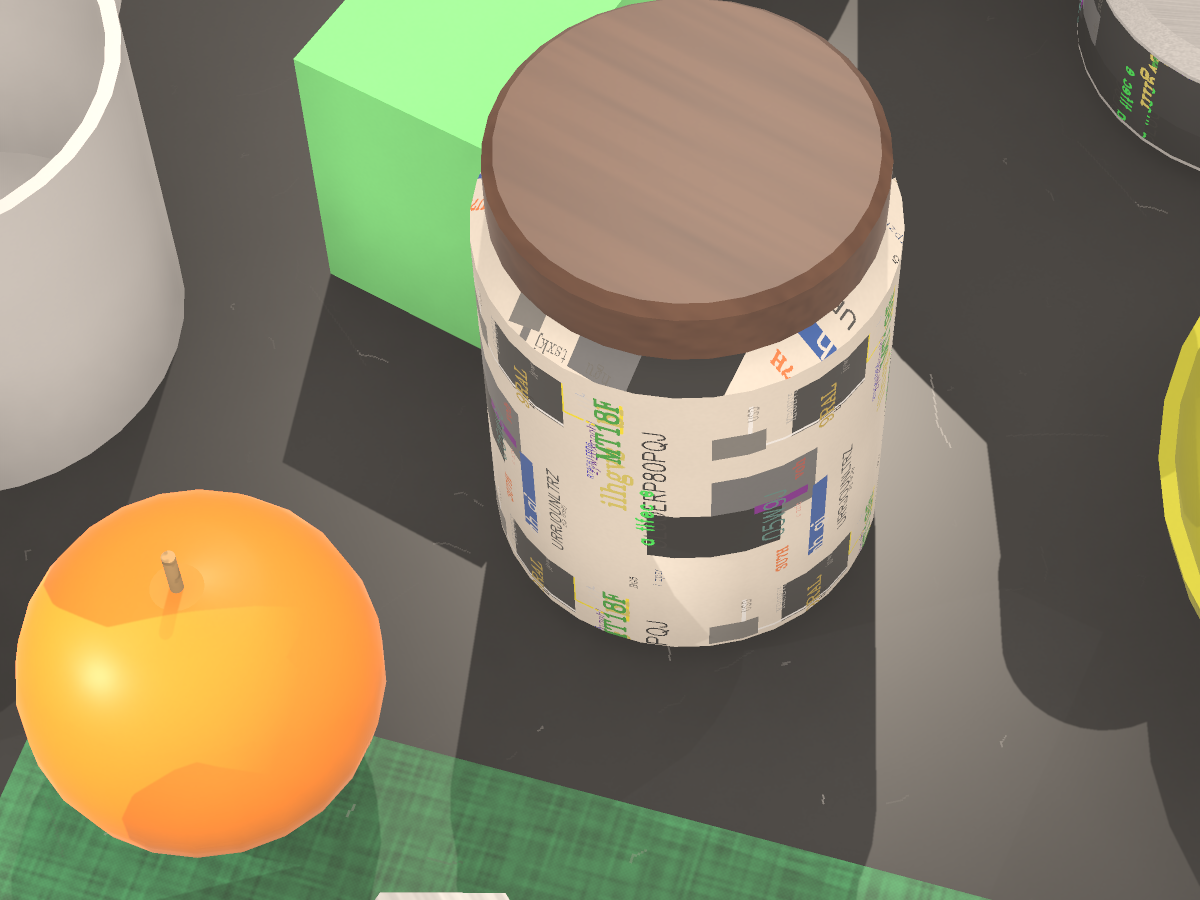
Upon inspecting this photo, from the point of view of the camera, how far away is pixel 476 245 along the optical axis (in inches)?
19.51

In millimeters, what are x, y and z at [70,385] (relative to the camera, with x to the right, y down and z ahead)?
(-104, -13, 564)

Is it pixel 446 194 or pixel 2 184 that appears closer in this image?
pixel 446 194

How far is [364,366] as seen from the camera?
594mm

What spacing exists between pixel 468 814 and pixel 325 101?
0.14 m

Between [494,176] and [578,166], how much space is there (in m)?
0.01

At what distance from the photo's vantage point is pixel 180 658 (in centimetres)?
48.9

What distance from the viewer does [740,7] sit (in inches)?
19.62

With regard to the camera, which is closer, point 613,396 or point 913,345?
point 613,396

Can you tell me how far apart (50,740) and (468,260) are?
0.13 metres

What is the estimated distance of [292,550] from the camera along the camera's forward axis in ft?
1.66

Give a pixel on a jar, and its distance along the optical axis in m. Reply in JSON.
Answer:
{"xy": [686, 316], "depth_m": 0.465}

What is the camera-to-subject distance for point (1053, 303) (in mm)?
599

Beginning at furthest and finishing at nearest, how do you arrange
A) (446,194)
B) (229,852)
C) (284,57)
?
1. (284,57)
2. (446,194)
3. (229,852)

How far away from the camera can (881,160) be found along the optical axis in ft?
1.57

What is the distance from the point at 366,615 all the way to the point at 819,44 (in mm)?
129

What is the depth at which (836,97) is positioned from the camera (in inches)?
19.16

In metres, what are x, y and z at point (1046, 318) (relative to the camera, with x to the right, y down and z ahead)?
(0.093, -0.027, 0.597)
